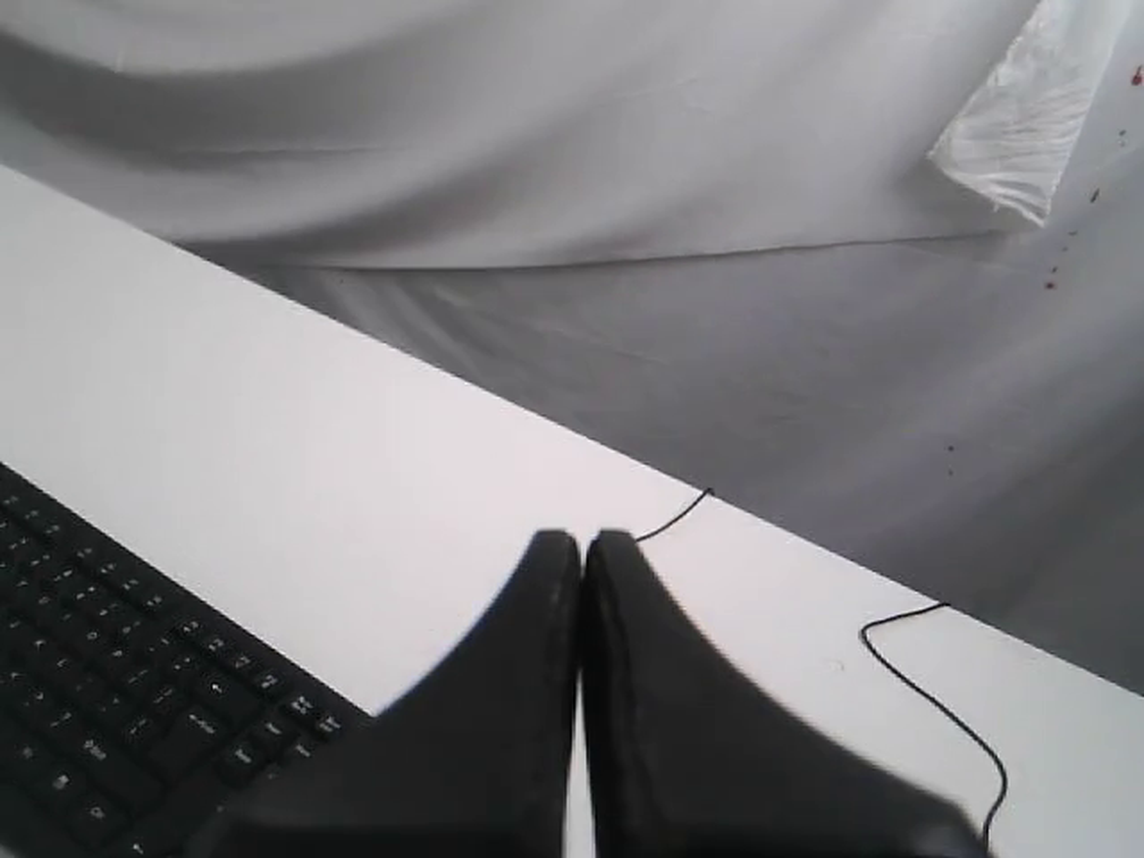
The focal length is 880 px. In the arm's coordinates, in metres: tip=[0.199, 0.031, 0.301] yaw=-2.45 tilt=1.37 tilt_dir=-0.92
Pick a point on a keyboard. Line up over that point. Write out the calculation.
Keyboard: pixel (149, 710)
Spot straight below the gripper: below the picture
Offset right in the picture ~ -0.141 m
Offset up in the picture ~ 0.203 m
Picture right, in the arm's axes = (cos(yaw), sin(yaw)) = (cos(-2.45), sin(-2.45)) = (-0.770, -0.638)
Picture up, in the arm's axes = (-sin(yaw), cos(yaw)) = (0.638, -0.770)
Move = offset right * picture right + offset up * picture up = -0.141 * (-0.770, -0.638) + 0.203 * (0.638, -0.770) = (0.238, -0.066) m
Target = tip + move = (0.199, 0.031) + (0.238, -0.066) = (0.437, -0.035) m
Length of the move = sqrt(0.238**2 + (-0.066)**2) = 0.247 m
Lined up to begin with (within 0.02 m)? 0.247 >= 0.02, so no
